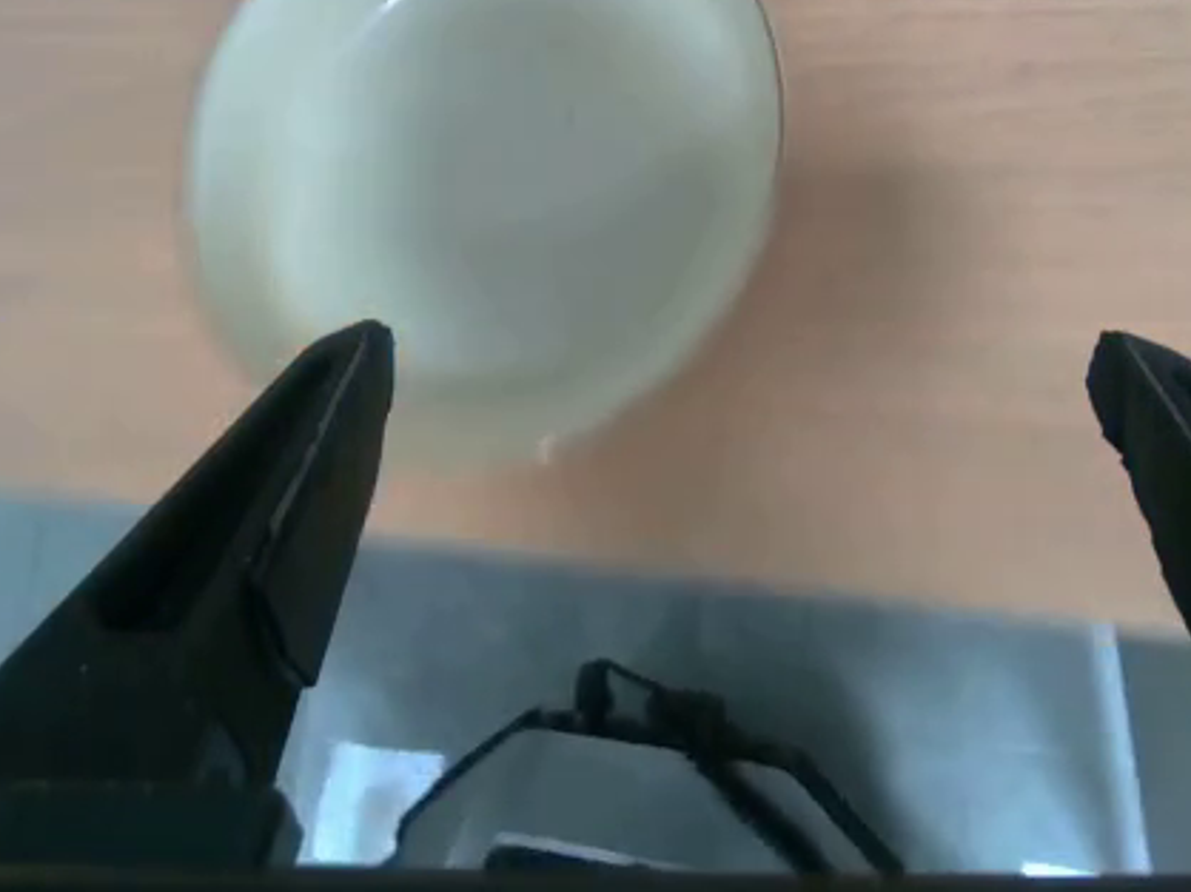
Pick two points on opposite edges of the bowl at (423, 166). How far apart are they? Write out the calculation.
Real size ≈ 13.0 cm
Edges: (189, 166), (776, 166)
Size in the image = 776 − 189 = 587 px
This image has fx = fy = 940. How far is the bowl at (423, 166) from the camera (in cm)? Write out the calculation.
Distance from the camera = focal length × real size / size in the image = 940 × 13.0 / 587 = 20.8 cm
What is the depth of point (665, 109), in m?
0.192
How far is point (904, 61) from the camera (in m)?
0.187
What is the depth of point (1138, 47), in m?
0.176
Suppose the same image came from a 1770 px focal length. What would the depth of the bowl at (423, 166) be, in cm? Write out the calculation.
Distance from the camera = focal length × real size / size in the image = 1770 × 13.0 / 587 = 39.2 cm
